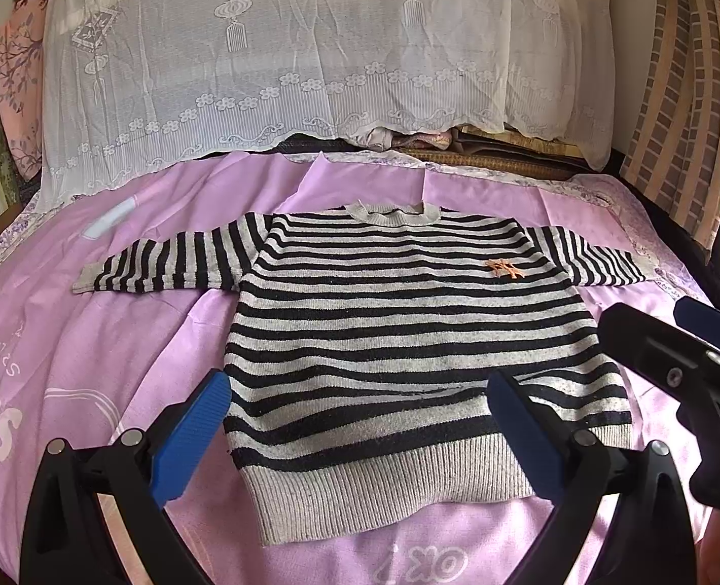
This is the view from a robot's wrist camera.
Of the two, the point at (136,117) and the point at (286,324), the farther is the point at (136,117).
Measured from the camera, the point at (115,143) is 0.603 m away.
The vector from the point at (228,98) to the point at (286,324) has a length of 0.684 m.
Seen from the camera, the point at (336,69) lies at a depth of 0.633 m.
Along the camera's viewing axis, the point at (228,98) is 0.637 m out.
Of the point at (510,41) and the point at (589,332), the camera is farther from the point at (510,41).
